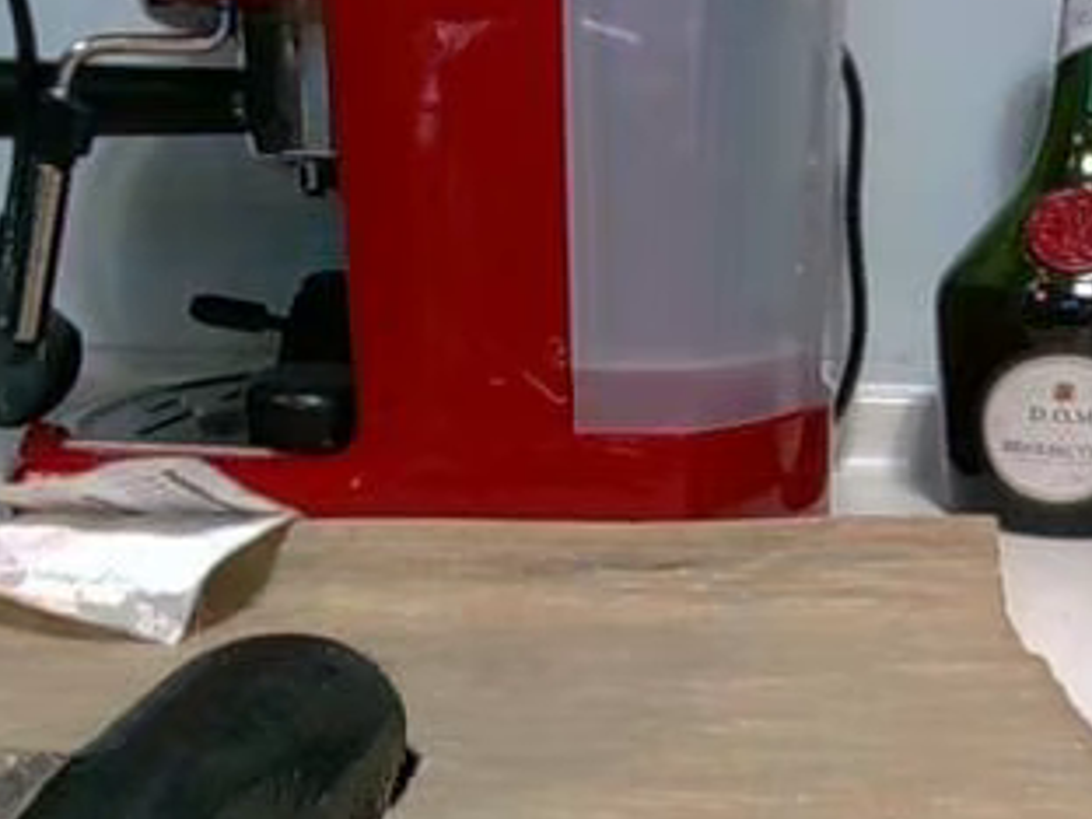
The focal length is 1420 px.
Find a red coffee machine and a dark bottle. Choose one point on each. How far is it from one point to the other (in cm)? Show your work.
Red coffee machine: at (519, 12), depth ≈ 38.3 cm
Dark bottle: at (1072, 309), depth ≈ 48.6 cm
Offset across the image ≈ 18.4 cm
Depth offset = 48.6 − 38.3 = 10.3 cm
Total distance = √(offset across the image² + depth offset²) = √(18.4² + 10.3²) = 21.1 cm
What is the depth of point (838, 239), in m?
0.469
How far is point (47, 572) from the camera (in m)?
0.371
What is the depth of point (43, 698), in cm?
32.4
